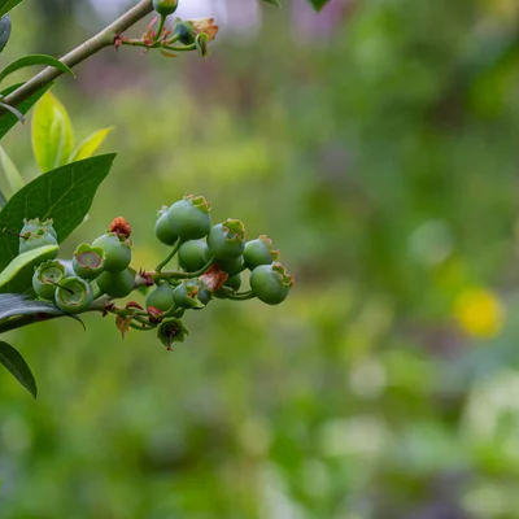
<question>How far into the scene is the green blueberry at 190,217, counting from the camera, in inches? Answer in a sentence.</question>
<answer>From the lens, the green blueberry at 190,217 is about 12.8 inches away.</answer>
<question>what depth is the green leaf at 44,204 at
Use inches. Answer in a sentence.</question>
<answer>Looking through the camera, the green leaf at 44,204 is about 13.3 inches away.</answer>
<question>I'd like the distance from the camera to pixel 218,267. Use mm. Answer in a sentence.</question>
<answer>Pixel 218,267 lies at roughly 325 millimeters from the camera.</answer>
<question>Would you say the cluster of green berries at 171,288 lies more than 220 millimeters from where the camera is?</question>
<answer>yes</answer>
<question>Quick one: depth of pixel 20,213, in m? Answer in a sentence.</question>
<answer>In this image, the depth of pixel 20,213 is roughly 0.337 meters.</answer>
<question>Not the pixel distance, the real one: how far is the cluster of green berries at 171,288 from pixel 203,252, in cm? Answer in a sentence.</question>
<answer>A string stretched from the cluster of green berries at 171,288 to pixel 203,252 would measure 1.1 centimeters.</answer>
